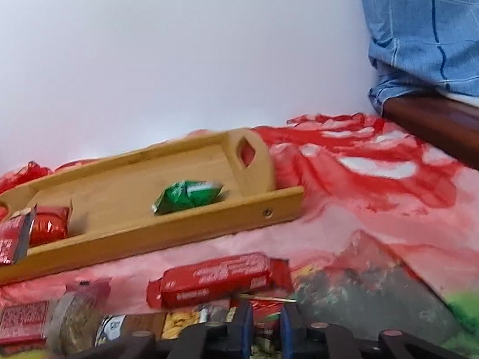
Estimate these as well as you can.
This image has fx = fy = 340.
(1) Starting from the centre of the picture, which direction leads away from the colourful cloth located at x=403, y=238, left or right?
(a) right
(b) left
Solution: b
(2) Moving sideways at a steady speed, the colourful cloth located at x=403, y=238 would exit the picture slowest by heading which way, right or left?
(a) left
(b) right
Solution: a
